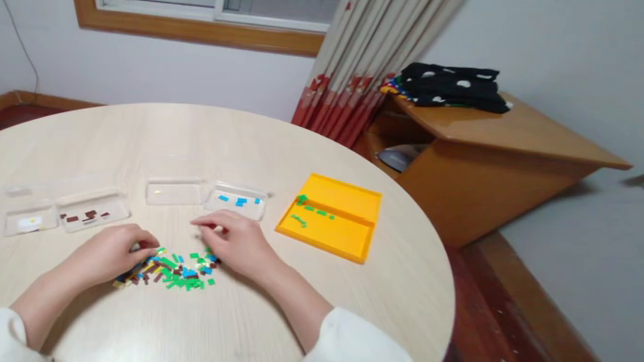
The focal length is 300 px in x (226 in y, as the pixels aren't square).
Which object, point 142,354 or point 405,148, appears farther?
point 405,148

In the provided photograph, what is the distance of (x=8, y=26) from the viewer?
3.987 ft

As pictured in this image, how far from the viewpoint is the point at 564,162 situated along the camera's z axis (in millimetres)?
1393

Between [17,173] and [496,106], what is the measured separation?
171.5 cm

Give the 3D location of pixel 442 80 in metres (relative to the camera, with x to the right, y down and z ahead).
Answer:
(0.447, -0.551, 1.525)

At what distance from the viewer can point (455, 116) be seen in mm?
1453

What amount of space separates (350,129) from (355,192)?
4.736 ft

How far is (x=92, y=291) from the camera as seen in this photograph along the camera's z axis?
0.269 meters

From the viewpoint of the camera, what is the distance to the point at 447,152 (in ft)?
4.141

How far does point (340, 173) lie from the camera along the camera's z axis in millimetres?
640

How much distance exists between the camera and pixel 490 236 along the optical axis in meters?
1.806

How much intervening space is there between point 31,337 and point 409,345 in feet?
1.235

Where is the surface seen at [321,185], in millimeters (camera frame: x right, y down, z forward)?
(-5, 10, 580)

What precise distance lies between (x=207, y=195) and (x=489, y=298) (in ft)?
4.868

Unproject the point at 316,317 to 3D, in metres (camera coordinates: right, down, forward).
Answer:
(-0.007, 0.177, 0.316)

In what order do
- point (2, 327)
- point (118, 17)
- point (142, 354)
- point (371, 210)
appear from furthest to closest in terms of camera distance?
point (118, 17) → point (371, 210) → point (142, 354) → point (2, 327)

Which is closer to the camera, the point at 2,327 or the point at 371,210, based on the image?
the point at 2,327

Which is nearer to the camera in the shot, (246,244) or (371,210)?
(246,244)

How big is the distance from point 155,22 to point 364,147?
1.529 m

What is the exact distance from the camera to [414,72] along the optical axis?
1505mm

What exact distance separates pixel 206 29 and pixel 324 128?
98.2 cm

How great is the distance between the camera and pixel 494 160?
51.56 inches

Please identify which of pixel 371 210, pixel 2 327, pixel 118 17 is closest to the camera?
pixel 2 327
